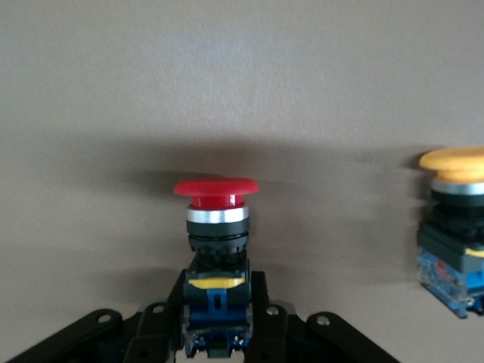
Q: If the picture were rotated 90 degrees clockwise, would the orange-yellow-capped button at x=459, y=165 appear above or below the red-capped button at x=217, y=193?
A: below
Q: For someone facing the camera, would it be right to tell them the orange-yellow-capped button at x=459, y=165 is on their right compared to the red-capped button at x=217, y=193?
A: no
